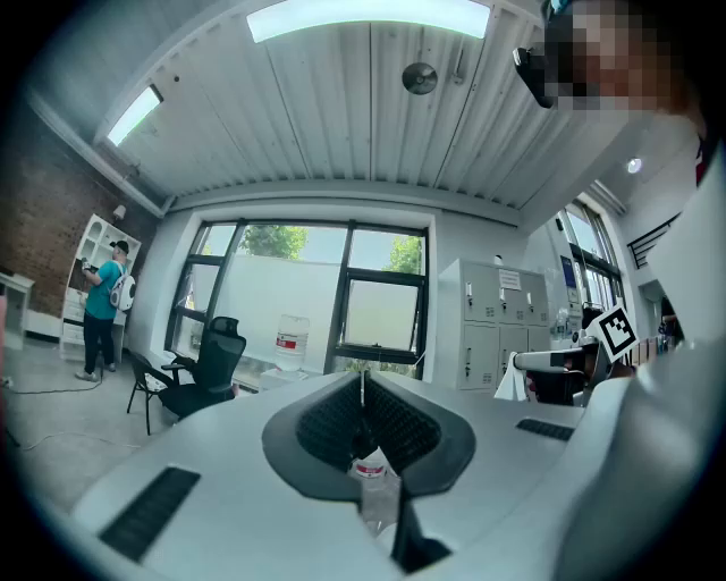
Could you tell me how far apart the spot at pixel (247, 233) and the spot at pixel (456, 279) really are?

304 cm.

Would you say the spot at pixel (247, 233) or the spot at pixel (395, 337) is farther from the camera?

The spot at pixel (247, 233).

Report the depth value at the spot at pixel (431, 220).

207 cm.

